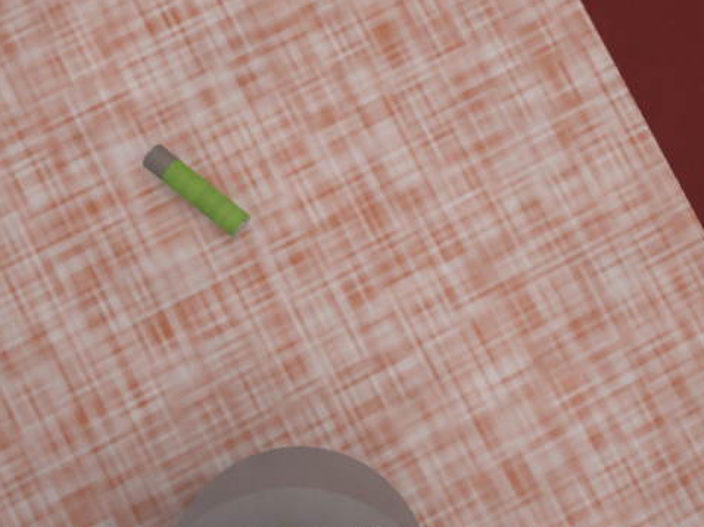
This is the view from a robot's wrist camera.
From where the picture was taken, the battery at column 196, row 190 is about 0.230 meters away.
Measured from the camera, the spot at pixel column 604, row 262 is 0.247 meters away.
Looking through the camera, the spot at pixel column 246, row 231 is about 0.241 meters away.
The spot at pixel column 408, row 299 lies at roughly 0.243 meters from the camera.
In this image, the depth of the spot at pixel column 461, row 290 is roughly 0.244 meters.
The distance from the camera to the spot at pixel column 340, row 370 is 0.241 meters.
